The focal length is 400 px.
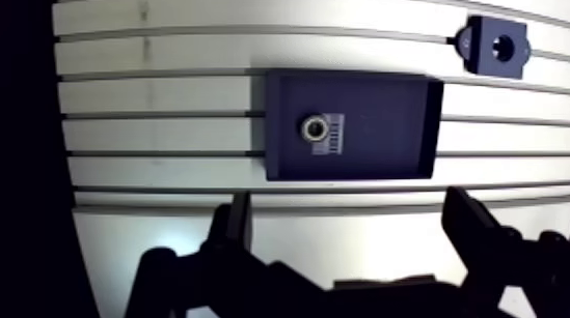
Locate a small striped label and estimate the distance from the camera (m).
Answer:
(336, 131), 0.475 m

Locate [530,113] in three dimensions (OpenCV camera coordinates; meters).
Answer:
(0.352, -0.064, 0.492)

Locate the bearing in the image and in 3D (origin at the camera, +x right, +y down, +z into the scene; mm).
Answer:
[314,127], at (34, -37, 469)

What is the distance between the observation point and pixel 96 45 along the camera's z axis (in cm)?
42.3

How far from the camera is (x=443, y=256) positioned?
55.4 centimetres

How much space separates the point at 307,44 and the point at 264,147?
135 millimetres

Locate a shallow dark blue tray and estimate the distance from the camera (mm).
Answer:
(403, 131), 481 mm

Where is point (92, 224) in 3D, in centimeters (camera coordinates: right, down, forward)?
(-25.8, 8.9, 48.8)

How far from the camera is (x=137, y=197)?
496 mm

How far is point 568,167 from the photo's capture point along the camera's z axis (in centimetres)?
52.9

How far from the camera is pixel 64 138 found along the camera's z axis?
460 millimetres

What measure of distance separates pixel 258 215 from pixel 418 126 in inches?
9.16

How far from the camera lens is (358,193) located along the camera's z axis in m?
0.515

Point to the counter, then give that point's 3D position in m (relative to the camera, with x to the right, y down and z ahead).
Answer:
[153,57], at (-0.153, -0.118, 0.435)

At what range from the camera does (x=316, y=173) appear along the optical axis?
491 millimetres

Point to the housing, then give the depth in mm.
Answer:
(493, 47), 456 mm

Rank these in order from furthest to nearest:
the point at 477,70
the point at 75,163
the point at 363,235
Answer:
the point at 363,235 → the point at 75,163 → the point at 477,70

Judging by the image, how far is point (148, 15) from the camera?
418mm

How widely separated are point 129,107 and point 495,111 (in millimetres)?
477

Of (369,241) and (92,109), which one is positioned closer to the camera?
(92,109)

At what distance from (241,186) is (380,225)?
0.635 ft
